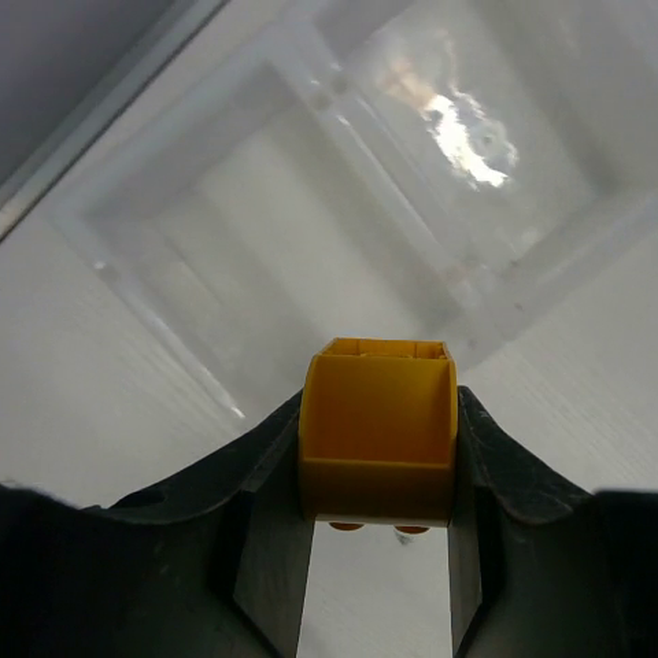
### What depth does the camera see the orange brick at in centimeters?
11.3

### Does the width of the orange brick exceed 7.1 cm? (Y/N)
N

